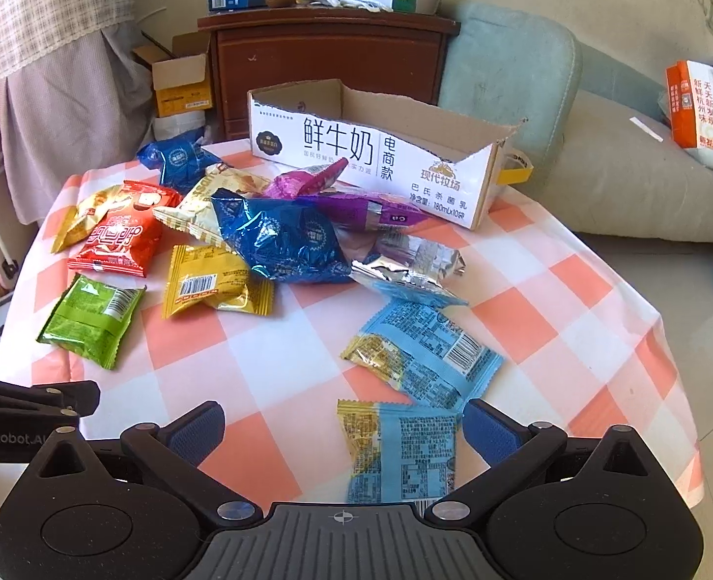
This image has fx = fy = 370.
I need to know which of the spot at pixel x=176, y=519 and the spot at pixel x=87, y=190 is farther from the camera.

spot at pixel x=87, y=190

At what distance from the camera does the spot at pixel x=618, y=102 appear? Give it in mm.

1028

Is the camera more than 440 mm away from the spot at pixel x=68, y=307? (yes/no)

no

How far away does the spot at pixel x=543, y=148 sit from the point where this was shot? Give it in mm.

484

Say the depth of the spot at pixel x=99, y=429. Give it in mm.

178

